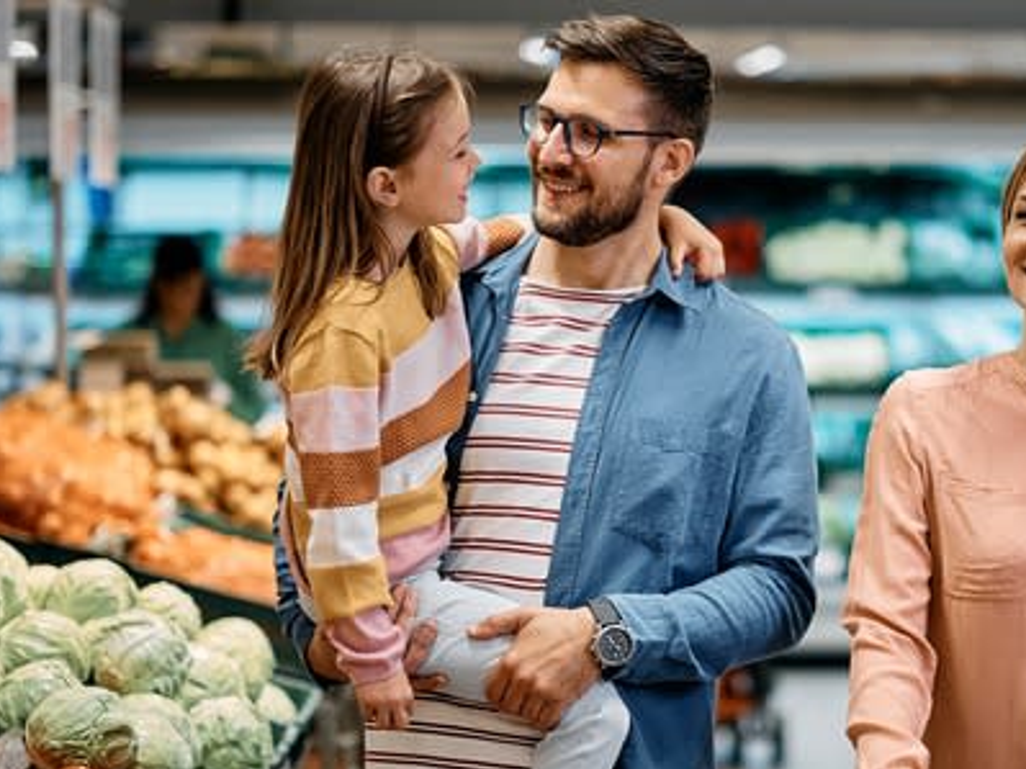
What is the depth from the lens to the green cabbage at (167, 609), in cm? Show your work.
Edge pixels: (137, 589), (202, 627)
Actual size across the line of sight ≈ 13.6 cm
Apparent size = √((202 - 137)² + (627 - 589)²) = 75 px
Focal length ≈ 2450 px
Distance = focal length × actual size / apparent size = 2450 × 13.6 / 75 = 444.3 cm
